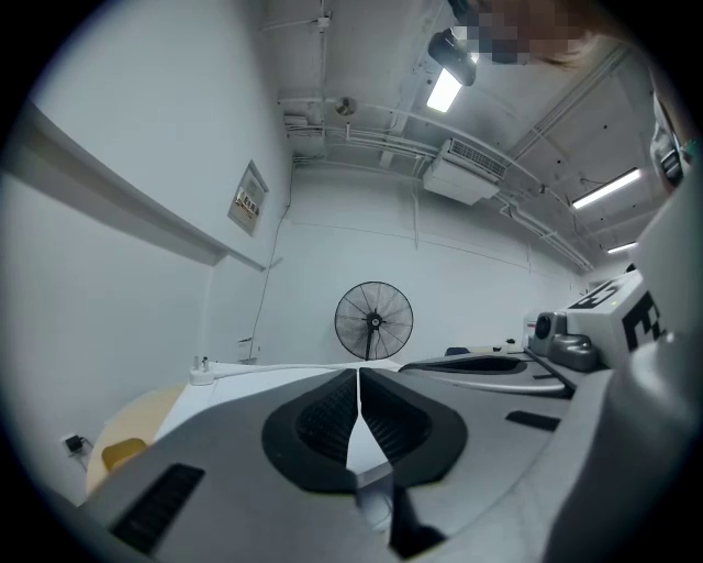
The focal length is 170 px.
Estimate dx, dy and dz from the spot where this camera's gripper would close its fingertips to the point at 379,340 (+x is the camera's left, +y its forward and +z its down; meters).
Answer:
(-0.227, 1.440, 0.494)

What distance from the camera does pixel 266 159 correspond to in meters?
1.22

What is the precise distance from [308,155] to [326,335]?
2260mm

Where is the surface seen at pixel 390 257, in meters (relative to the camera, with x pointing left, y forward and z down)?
(-0.419, 1.929, -0.310)

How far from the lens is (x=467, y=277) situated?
202.9cm

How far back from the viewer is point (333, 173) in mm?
1970

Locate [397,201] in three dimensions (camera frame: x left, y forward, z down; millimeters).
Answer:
(-554, 2029, -1090)

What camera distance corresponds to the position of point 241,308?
1332 mm

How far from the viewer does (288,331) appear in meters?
1.67

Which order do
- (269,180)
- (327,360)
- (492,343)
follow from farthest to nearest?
(492,343), (327,360), (269,180)

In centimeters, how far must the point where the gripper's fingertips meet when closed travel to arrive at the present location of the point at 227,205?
133.3

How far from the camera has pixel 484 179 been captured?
1.52 metres

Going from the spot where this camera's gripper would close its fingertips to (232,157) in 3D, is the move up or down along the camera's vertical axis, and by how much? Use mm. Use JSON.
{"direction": "up", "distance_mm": 906}

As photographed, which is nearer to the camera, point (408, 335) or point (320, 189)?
point (408, 335)

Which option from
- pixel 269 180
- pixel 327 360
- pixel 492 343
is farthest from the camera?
pixel 492 343

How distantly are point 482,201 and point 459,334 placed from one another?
219.2 centimetres

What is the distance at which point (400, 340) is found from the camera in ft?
5.00

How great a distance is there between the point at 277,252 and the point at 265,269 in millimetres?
243

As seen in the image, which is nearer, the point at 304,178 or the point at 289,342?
the point at 289,342

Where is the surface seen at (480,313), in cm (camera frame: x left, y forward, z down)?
(-176.4, 199.3, 42.3)

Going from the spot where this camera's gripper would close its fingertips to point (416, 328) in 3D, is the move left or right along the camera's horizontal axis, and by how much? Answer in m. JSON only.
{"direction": "right", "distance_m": 0.725}

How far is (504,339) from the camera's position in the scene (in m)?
2.00

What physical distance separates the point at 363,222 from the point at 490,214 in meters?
2.23

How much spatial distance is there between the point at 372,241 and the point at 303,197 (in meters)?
1.04

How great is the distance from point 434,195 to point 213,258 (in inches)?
106.21

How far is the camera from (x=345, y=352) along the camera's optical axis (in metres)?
1.73
